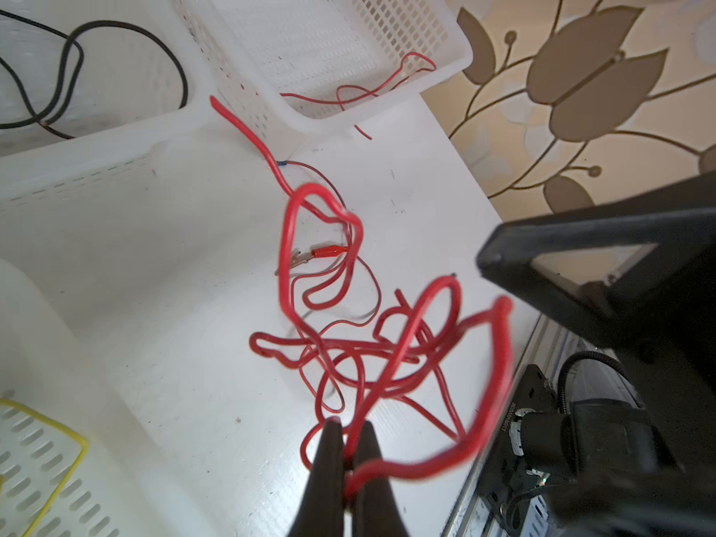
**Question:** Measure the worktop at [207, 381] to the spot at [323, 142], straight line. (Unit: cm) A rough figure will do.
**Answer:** 28 cm

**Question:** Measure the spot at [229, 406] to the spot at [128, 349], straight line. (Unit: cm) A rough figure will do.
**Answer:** 9 cm

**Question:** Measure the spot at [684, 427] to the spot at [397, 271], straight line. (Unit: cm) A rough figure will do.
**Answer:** 29 cm

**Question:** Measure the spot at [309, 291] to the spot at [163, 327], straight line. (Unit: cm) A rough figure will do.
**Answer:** 13 cm

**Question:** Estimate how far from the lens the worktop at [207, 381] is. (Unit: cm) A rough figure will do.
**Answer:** 24 cm

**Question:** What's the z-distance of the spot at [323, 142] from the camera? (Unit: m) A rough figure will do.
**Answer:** 0.37 m

